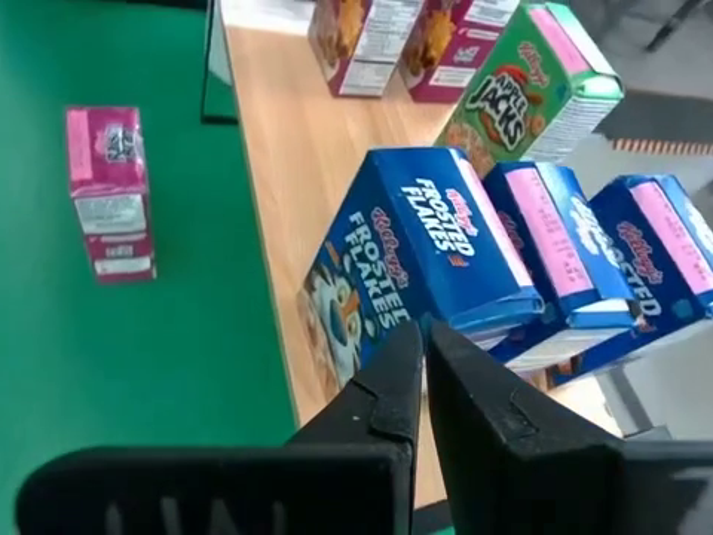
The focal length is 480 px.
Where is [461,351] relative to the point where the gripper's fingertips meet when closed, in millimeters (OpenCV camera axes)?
(1, -3, -21)

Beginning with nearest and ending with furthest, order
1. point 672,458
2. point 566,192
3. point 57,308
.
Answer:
point 672,458, point 566,192, point 57,308

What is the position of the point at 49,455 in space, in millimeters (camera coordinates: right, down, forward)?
(-199, 122, 327)

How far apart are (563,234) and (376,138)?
208mm

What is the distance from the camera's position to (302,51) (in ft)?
1.266

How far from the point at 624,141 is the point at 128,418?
8.377 ft

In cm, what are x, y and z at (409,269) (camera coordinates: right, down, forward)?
(1.7, 0.1, 15.9)

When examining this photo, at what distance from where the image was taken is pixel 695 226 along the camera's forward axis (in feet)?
0.678

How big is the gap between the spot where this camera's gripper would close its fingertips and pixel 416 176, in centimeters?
8.1

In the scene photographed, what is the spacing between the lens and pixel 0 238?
387 mm

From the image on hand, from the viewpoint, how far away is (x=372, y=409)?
68mm

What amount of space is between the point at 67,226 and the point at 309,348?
0.878 feet

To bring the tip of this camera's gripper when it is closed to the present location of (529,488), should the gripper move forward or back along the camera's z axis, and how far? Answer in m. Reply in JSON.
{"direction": "back", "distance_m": 0.058}

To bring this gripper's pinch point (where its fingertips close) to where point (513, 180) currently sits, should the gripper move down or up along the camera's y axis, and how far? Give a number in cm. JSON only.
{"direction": "up", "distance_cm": 5.2}

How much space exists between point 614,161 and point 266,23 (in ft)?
7.321

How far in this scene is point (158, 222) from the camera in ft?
1.426

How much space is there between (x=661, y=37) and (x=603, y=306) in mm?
3847

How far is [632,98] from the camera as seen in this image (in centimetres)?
251.0

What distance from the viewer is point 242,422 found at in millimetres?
372

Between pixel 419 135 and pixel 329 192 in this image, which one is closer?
pixel 329 192

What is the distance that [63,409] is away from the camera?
34.2 centimetres

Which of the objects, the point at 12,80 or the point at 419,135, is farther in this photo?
the point at 12,80

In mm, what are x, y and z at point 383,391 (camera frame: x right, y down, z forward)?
(4, 19, 73)

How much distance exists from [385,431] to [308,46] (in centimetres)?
38.5

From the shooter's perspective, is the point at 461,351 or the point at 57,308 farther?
the point at 57,308

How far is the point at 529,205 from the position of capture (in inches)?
7.19

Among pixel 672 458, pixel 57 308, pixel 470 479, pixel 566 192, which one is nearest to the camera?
pixel 672 458
